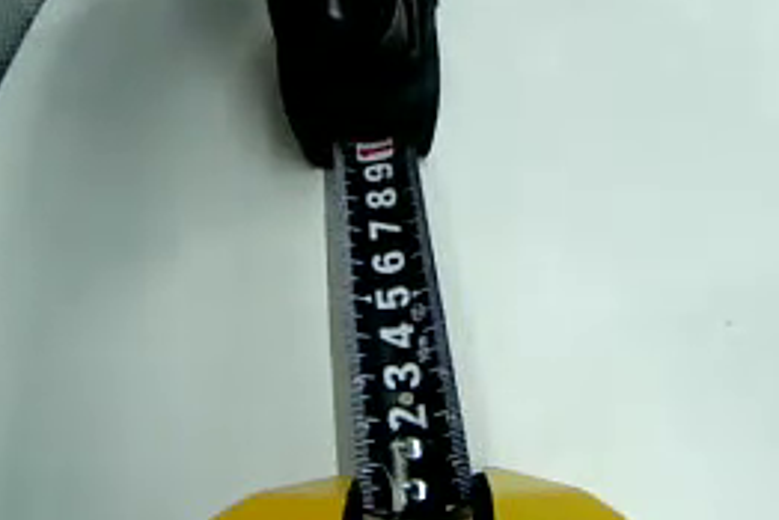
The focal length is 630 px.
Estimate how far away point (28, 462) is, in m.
0.131
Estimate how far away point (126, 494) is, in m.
0.127
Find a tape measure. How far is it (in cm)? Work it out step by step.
Location: (405, 396)
Endpoints: (343, 341), (443, 324)
Span in the image = sqrt((443 - 343)^2 + (341 - 324)^2) = 101 px
Physical span: about 2.3 cm
Distance = focal length * physical span / span in the image = 630 * 2.3 / 101 = 14.3 cm
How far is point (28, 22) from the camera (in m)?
0.267
